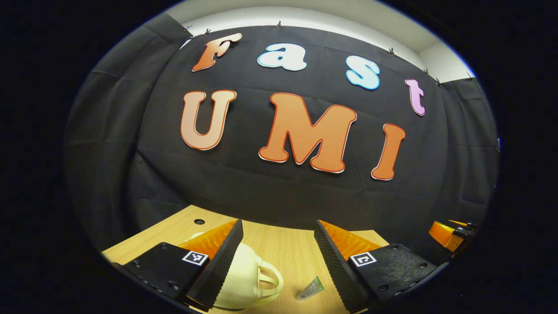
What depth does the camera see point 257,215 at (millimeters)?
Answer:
593 millimetres
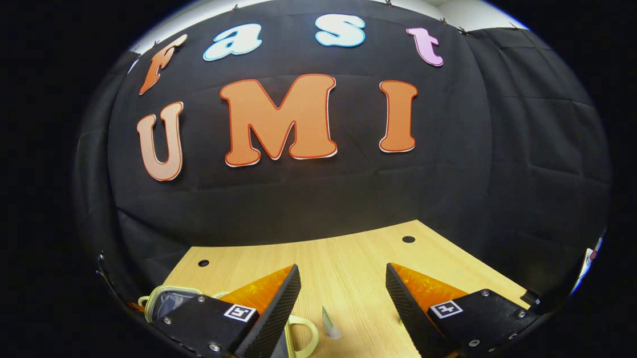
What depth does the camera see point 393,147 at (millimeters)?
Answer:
640 millimetres
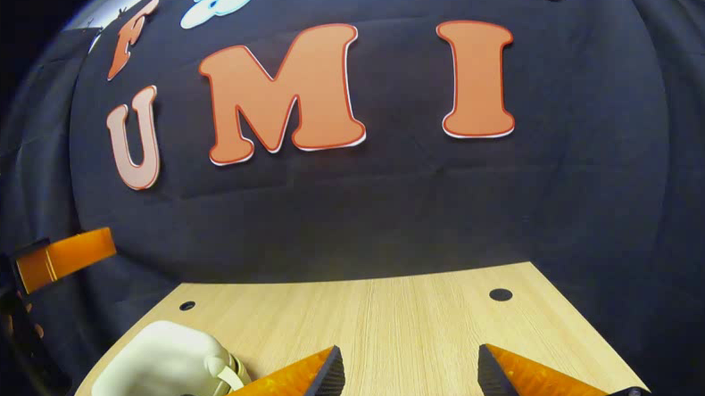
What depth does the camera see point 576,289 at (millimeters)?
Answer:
617 millimetres
